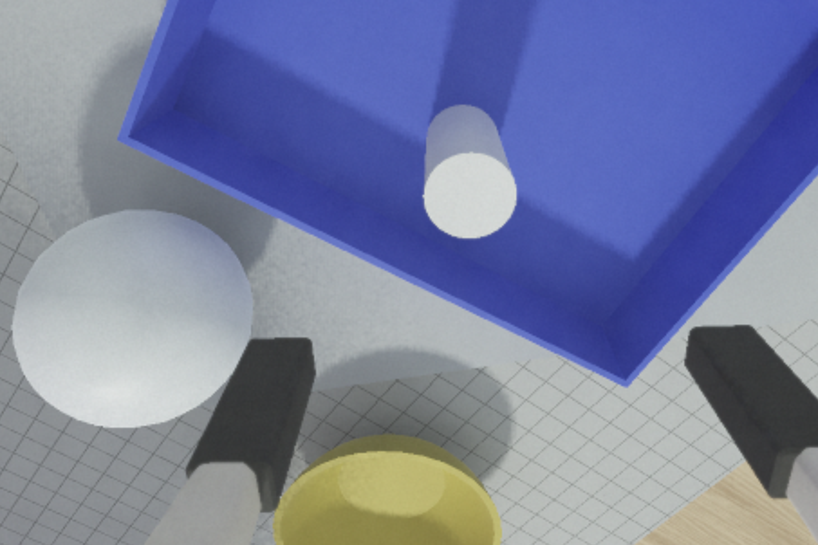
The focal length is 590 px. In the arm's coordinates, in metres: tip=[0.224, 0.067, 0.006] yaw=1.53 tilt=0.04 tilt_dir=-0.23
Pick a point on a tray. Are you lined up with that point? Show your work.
Tray: at (529, 22)
Where the gripper would land: (478, 215)
Gap right in the image ≈ 0.018 m
Gap up in the image ≈ 0.042 m
Image right, in the arm's axes = (cos(yaw), sin(yaw)) = (cos(1.53), sin(1.53)) = (0.041, 0.999)
Image up, in the arm's axes = (-sin(yaw), cos(yaw)) = (-0.999, 0.041)
Move = gap right × image right + gap up × image up = 0.018 × (0.041, 0.999) + 0.042 × (-0.999, 0.041) = (-0.041, 0.020) m
Goal = tip + move = (0.224, 0.067) + (-0.041, 0.020) = (0.183, 0.087) m
Length of the move = √((-0.041)² + 0.020²) = 0.046 m
Lined up (within 0.02 m)? 0.046 ≥ 0.02, so no
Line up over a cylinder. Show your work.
Cylinder: at (466, 174)
Where the gripper would land: (478, 215)
Gap right in the image ≈ -0.003 m
Gap up in the image ≈ 0.012 m
Image right, in the arm's axes = (cos(yaw), sin(yaw)) = (cos(1.53), sin(1.53)) = (0.041, 0.999)
Image up, in the arm's axes = (-sin(yaw), cos(yaw)) = (-0.999, 0.041)
Move = gap right × image right + gap up × image up = -0.003 × (0.041, 0.999) + 0.012 × (-0.999, 0.041) = (-0.012, -0.003) m
Goal = tip + move = (0.224, 0.067) + (-0.012, -0.003) = (0.212, 0.064) m
Length of the move = √((-0.012)² + (-0.003)²) = 0.012 m
Lined up to begin with (within 0.02 m)? 0.012 < 0.02, so yes
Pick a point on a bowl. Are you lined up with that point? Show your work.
Bowl: at (387, 506)
Where the gripper would land: (478, 215)
Gap right in the image ≈ -0.037 m
Gap up in the image ≈ -0.166 m
Image right, in the arm's axes = (cos(yaw), sin(yaw)) = (cos(1.53), sin(1.53)) = (0.041, 0.999)
Image up, in the arm's axes = (-sin(yaw), cos(yaw)) = (-0.999, 0.041)
Move = gap right × image right + gap up × image up = -0.037 × (0.041, 0.999) + (-0.166) × (-0.999, 0.041) = (0.164, -0.044) m
Goal = tip + move = (0.224, 0.067) + (0.164, -0.044) = (0.388, 0.023) m
Length of the move = √(0.164² + (-0.044)²) = 0.170 m
Lined up (within 0.02 m)? 0.170 ≥ 0.02, so no
